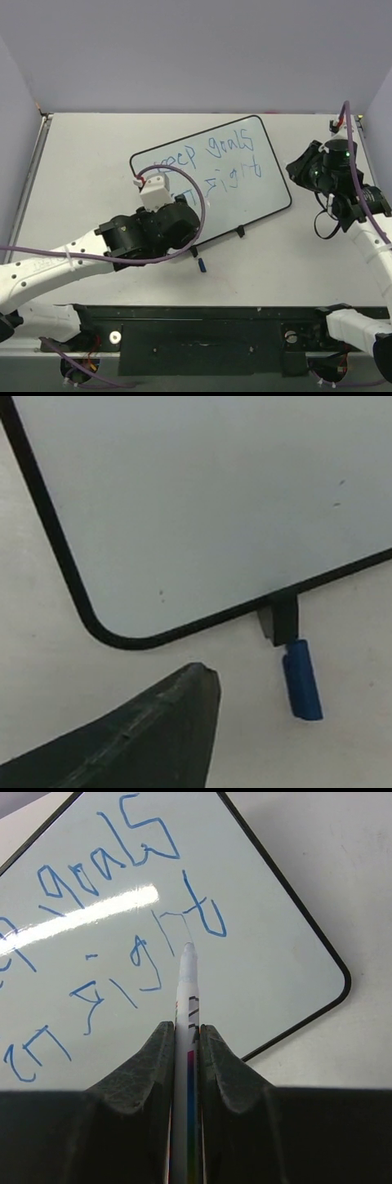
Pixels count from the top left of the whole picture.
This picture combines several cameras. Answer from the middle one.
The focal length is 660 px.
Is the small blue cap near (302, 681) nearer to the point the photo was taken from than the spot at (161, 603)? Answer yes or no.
No
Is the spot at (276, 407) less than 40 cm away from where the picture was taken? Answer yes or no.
Yes
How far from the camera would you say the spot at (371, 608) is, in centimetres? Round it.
34 cm
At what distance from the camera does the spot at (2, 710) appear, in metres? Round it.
0.32 m
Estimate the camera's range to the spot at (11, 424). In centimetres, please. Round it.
24 cm
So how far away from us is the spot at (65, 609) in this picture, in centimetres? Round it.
32 cm
